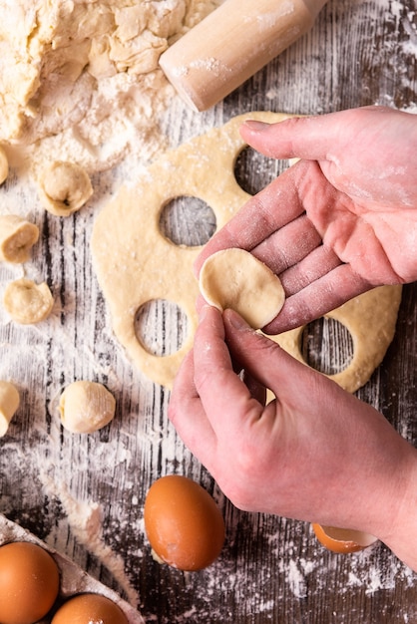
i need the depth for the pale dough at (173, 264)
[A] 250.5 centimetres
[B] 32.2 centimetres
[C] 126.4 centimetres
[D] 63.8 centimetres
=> [D]
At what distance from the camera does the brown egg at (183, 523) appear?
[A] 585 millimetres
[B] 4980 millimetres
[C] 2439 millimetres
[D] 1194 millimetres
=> [A]
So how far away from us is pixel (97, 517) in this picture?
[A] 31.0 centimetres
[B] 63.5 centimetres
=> [B]
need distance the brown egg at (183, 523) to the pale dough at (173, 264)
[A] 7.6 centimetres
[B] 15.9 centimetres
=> [B]
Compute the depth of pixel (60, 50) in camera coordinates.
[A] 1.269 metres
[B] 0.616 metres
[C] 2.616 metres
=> [B]
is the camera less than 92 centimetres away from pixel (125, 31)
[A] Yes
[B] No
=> [A]
